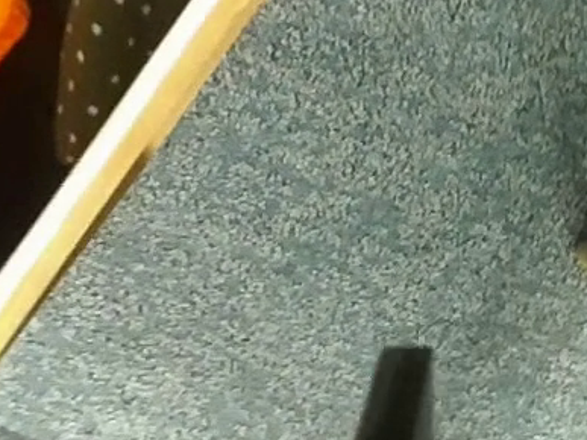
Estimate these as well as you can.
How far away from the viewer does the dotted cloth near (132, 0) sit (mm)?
407

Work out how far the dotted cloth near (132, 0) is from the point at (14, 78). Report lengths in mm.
57

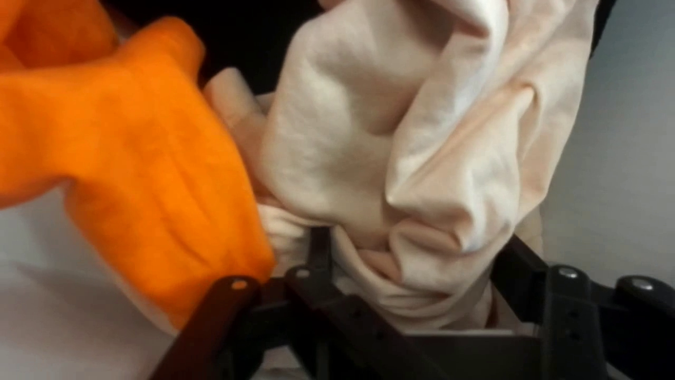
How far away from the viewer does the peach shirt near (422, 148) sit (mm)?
124

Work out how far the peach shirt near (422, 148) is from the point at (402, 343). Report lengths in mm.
64

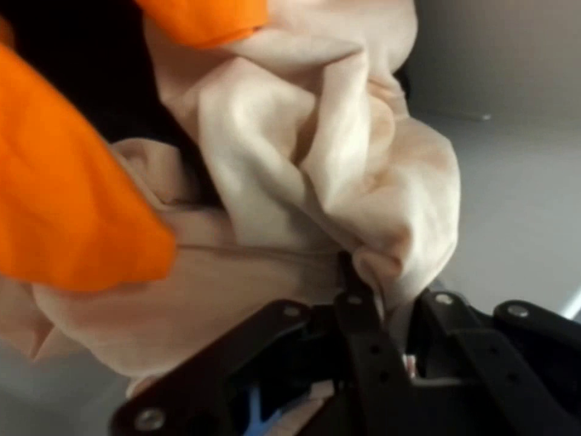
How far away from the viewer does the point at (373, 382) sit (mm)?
86

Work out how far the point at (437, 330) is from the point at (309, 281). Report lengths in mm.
53

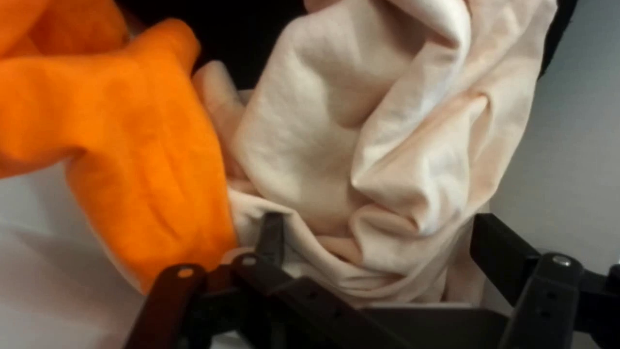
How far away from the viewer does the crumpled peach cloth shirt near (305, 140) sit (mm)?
133

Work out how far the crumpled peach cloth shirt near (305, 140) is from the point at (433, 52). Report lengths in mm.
52

